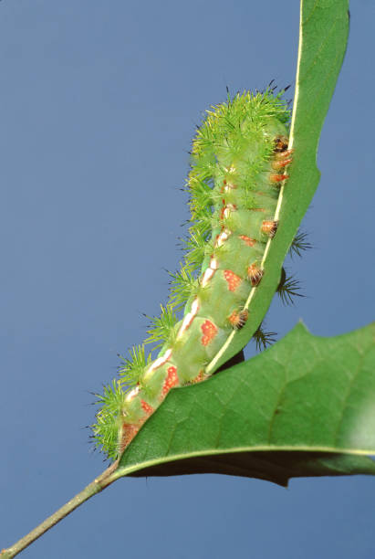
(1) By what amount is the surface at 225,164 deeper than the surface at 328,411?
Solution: About 4.7 centimetres
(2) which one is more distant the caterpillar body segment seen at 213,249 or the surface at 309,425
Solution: The caterpillar body segment seen at 213,249
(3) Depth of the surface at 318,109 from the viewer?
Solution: About 12.0 centimetres
